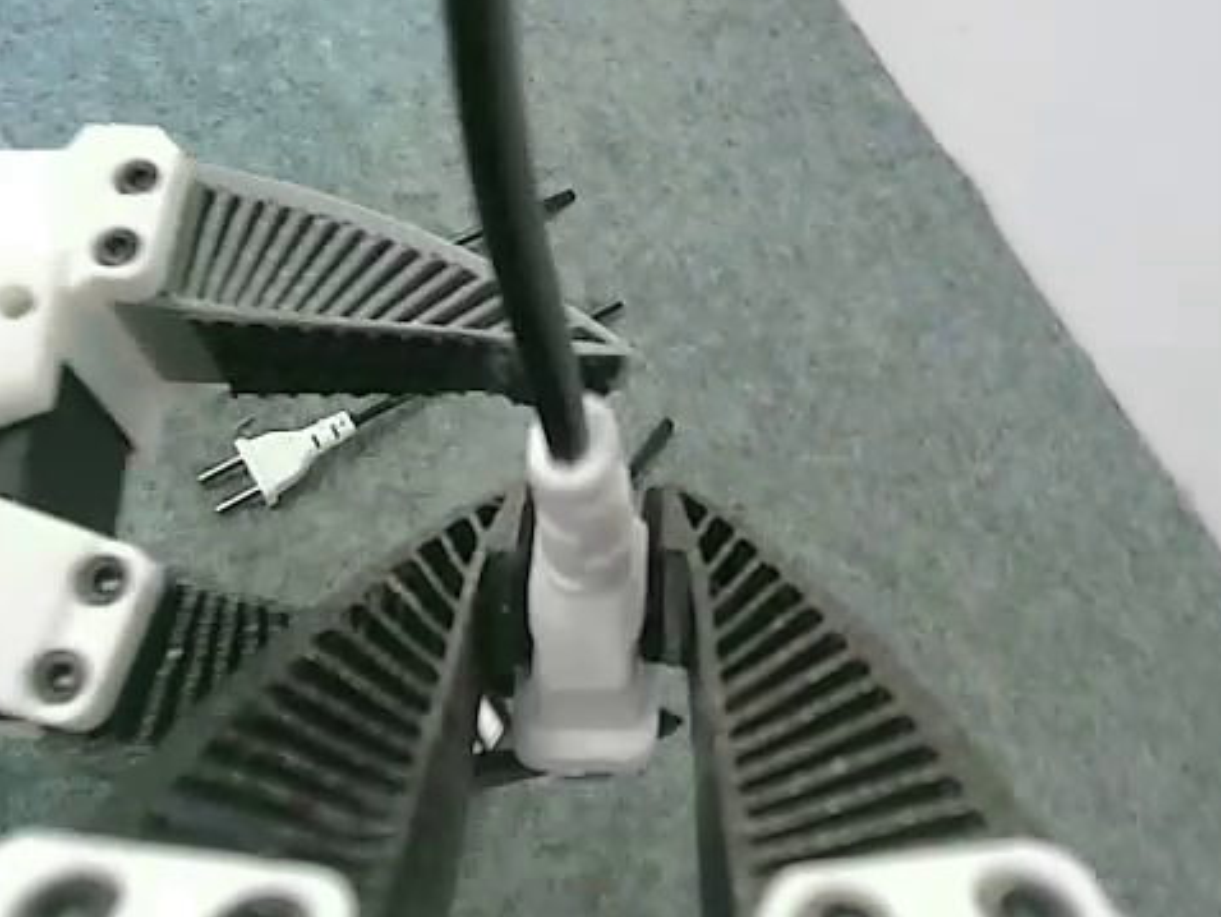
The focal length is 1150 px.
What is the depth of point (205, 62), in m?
0.486
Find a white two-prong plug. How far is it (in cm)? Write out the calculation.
Position in the image: (576, 647)
Endpoints: (530, 584), (647, 584)
Size in pixels = 647 - 530 = 117 px
True size: about 1.3 cm
Distance from the camera = focal length * true size / size in pixels = 1150 * 1.3 / 117 = 12.8 cm
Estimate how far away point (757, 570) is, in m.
0.115
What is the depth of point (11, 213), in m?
0.148
